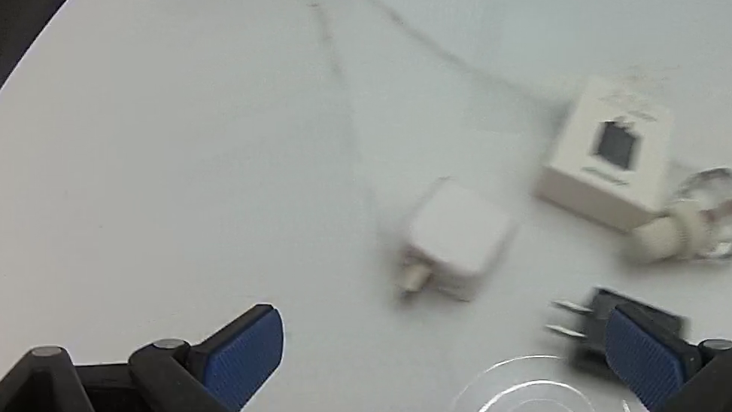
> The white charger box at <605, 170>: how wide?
2.2 in
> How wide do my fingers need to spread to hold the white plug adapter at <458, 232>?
1.5 in
